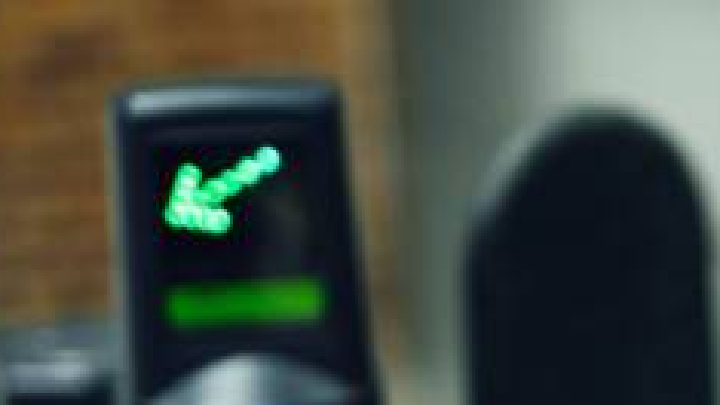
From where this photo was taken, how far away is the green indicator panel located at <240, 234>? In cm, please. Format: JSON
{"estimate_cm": 212.7}
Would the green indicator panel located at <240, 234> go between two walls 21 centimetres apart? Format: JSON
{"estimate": true}
